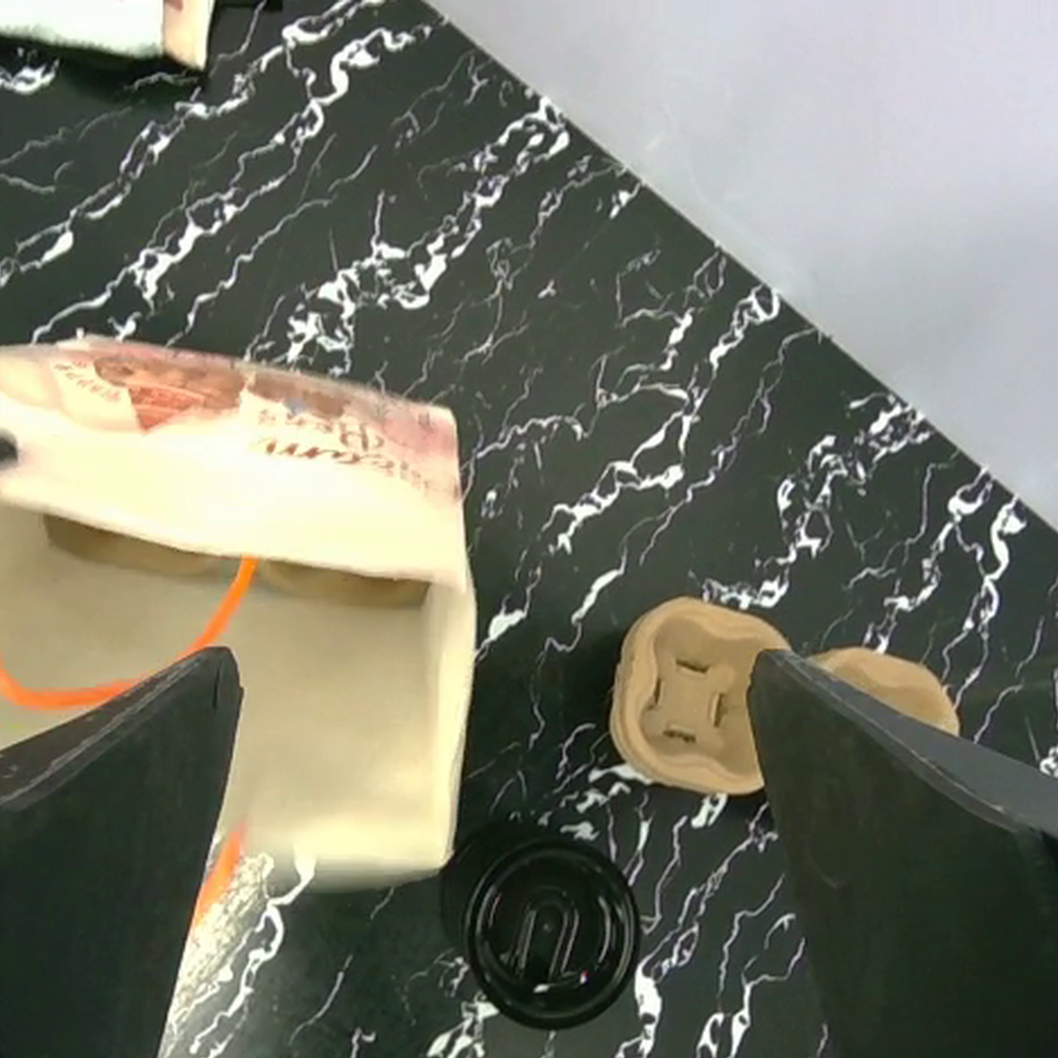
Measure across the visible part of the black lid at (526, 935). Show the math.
True span: about 8.7 cm
Edge pixels: (477, 985), (605, 857)
Span in pixels = sqrt((605 - 477)^2 + (985 - 857)^2) = 181 px
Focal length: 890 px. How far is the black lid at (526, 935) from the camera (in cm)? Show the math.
Depth = focal length * true span / span in pixels = 890 * 8.7 / 181 = 42.8 cm
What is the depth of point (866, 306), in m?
0.65
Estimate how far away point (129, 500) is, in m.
0.28
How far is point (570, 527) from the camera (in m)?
0.59
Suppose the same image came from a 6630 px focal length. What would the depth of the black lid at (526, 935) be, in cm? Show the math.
Depth = focal length * true span / span in pixels = 6630 * 8.7 / 181 = 318.7 cm
